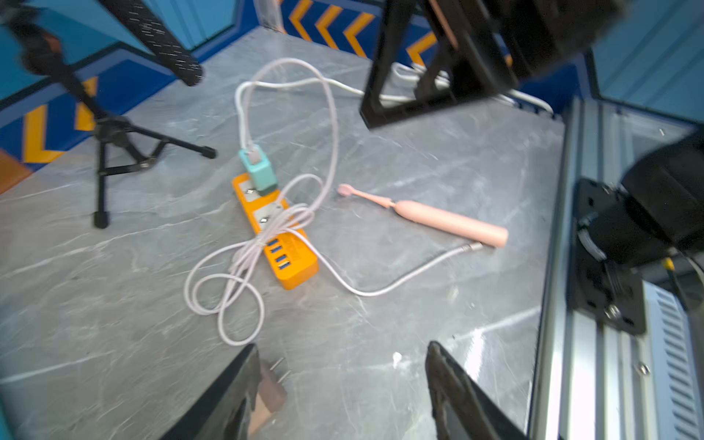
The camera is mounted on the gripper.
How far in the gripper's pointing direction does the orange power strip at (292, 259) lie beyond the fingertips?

In the gripper's forward direction, the gap from the tips to the orange power strip at (292, 259) measures 16.3 cm.

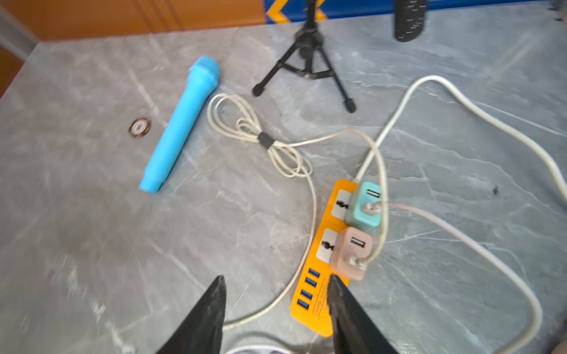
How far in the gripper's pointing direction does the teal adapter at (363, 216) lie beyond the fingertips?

In the gripper's forward direction, the gap from the tips to the teal adapter at (363, 216) measures 9.2 cm.

